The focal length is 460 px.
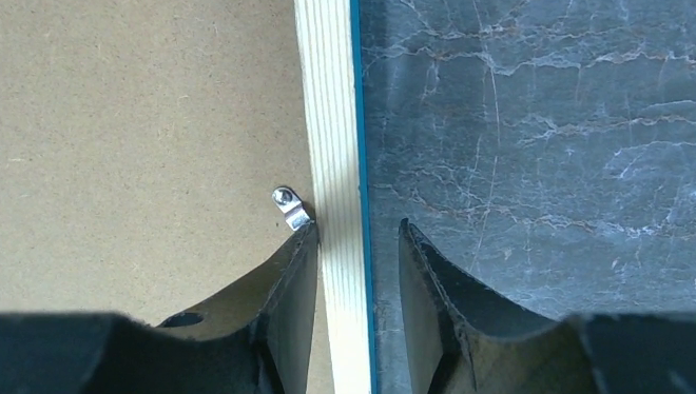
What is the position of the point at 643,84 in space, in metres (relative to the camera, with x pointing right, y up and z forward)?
(0.091, 0.034, 0.135)

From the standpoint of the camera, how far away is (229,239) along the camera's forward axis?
16.8cm

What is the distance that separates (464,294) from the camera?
87 mm

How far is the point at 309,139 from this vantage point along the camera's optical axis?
0.462 feet

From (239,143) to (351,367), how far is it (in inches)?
3.91

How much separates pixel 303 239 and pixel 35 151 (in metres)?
0.105

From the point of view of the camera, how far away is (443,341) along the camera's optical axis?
0.071 m

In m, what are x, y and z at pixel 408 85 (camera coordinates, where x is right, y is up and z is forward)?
(0.019, 0.035, 0.143)

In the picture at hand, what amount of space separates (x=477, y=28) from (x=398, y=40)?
0.024m

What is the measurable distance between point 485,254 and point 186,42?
12.5 cm

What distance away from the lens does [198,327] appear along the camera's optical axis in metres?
0.069

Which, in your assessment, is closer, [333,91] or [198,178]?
[333,91]

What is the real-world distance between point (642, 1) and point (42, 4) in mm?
174

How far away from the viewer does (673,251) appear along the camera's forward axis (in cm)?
16.1

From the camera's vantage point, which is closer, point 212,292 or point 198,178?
point 198,178

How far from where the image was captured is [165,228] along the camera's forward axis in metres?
0.169

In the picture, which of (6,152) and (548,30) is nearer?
(548,30)

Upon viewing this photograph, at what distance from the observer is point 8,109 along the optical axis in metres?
0.152

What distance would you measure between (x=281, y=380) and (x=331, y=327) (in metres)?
0.095

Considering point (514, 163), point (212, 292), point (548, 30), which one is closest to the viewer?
point (548, 30)

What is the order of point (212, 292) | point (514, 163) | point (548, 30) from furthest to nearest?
point (212, 292) > point (514, 163) > point (548, 30)

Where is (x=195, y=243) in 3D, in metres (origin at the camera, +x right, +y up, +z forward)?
(-0.056, -0.017, 0.171)

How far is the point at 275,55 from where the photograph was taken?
0.135 metres
